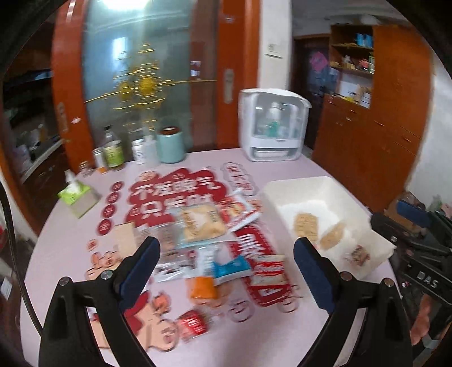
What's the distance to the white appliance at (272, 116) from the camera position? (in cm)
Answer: 63.4 cm
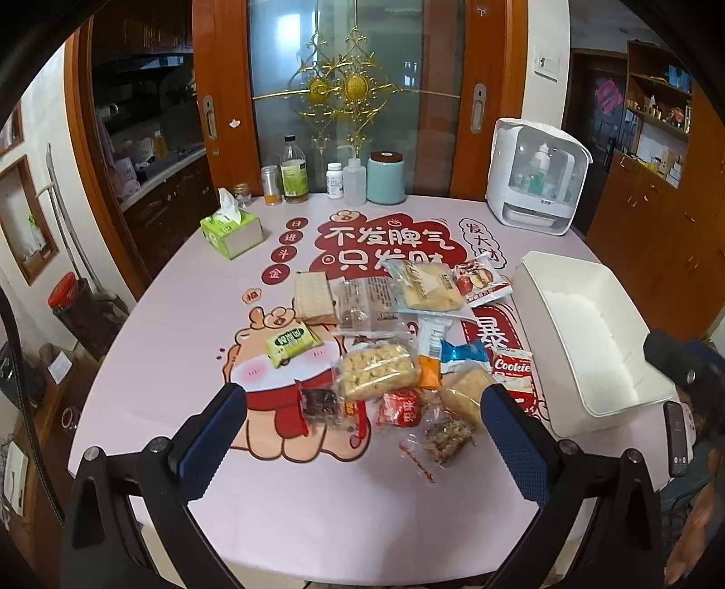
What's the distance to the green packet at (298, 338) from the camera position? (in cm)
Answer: 38.1 cm
